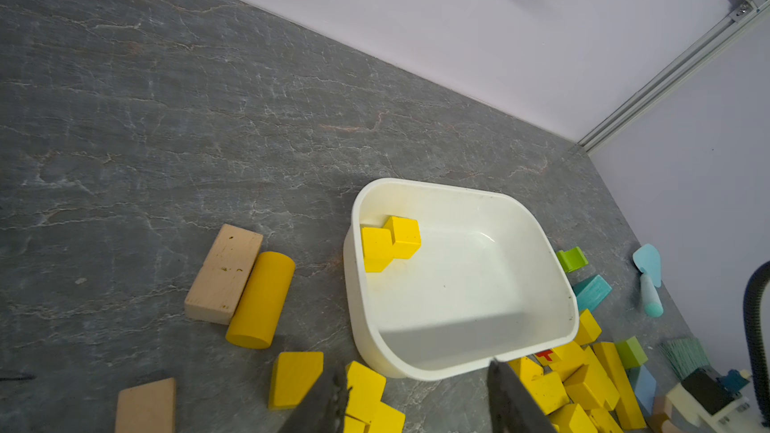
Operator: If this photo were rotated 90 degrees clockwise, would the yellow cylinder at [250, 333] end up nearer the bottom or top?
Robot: top
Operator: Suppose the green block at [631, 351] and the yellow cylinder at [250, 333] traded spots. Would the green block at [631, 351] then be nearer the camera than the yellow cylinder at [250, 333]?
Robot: yes
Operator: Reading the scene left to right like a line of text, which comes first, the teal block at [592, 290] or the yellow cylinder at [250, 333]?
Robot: the yellow cylinder
